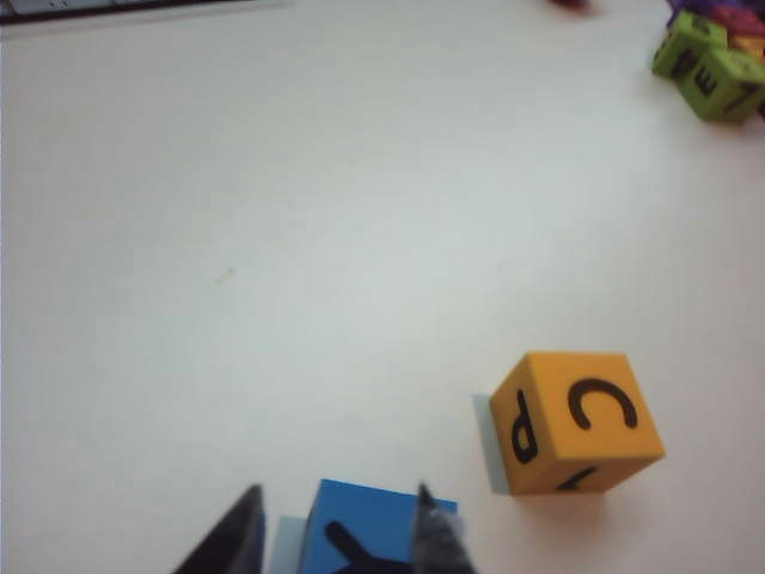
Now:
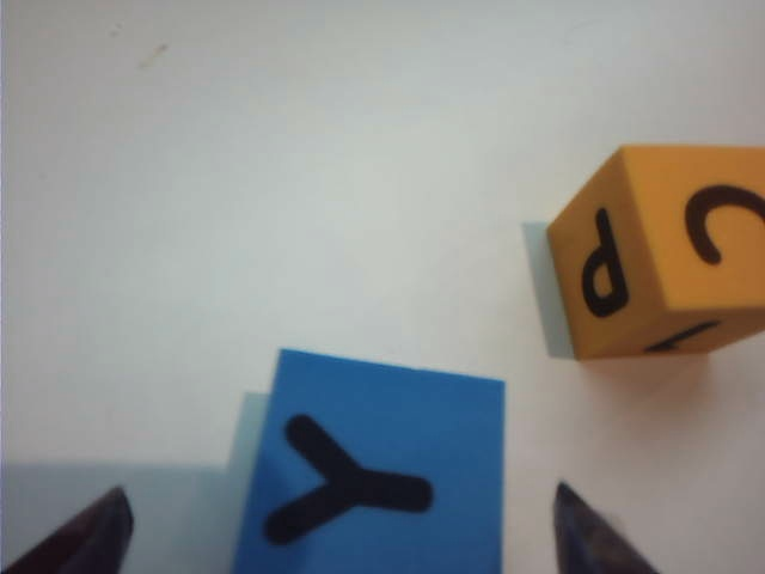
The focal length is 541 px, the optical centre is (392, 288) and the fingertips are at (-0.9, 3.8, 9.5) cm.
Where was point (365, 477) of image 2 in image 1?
[372, 562]
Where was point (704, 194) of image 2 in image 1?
[579, 384]
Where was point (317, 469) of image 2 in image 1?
[344, 555]
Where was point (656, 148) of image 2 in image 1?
[549, 354]
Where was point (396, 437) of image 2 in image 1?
[391, 537]
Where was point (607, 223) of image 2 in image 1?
[523, 399]
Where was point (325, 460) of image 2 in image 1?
[349, 550]
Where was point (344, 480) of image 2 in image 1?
[360, 562]
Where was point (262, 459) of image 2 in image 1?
[310, 549]
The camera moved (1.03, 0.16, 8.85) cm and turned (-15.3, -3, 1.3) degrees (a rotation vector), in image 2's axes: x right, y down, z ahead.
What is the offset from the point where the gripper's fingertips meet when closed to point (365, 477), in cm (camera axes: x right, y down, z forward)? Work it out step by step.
In image 1: (372, 562)
Lens distortion: small
Corrected for the turn = (372, 562) rotated by (15.3, 3, -1.3) degrees = (405, 399)
Parallax in y = 399 - 477 = -78 px
Pixels from centre = 399 - 288 = 111 px
Depth = (focal length * move down - pixels from centre * move ahead) / parallax = (541 * 0.16 - 111 * 8.85) / (-78) = (86.56 - 982.35) / (-78) = -895.79 / (-78) = 11.5 cm
Right of the camera = (x - centre x) * depth / focal length = (365 - 392) * 11.5 / 541 = -0.6 cm
Down from the camera = (y - centre y) * depth / focal length = (477 - 288) * 11.5 / 541 = 4.0 cm
Offset = (right, down, depth) - fingertips = (-0.6, 4.0, 11.5) - (-0.9, 3.8, 9.5) = (0.3, 0.2, 2.0) cm
Would the fingertips close on that exact spot? no
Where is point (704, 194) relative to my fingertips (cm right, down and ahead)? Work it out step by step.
In image 1: (579, 384)
Lens distortion: small
Corrected for the turn = (579, 384) rotated by (15.3, 3, -1.3) degrees = (610, 234)
Parallax in x = 610 - 704 = -94 px
Pixels from centre = 610 - 392 = 218 px
Depth = (focal length * move right - pixels from centre * move ahead) / parallax = (541 * 1.03 - 218 * 8.85) / (-94) = (557.23 - 1929.3) / (-94) = -1372.07 / (-94) = 14.6 cm
Right of the camera = (x - centre x) * depth / focal length = (704 - 392) * 14.6 / 541 = 8.4 cm
Down from the camera = (y - centre y) * depth / focal length = (194 - 288) * 14.6 / 541 = -2.5 cm
Offset = (right, down, depth) - fingertips = (8.4, -2.5, 14.6) - (-0.9, 3.8, 9.5) = (9.3, -6.3, 5.1) cm
Would the fingertips close on that exact spot? no
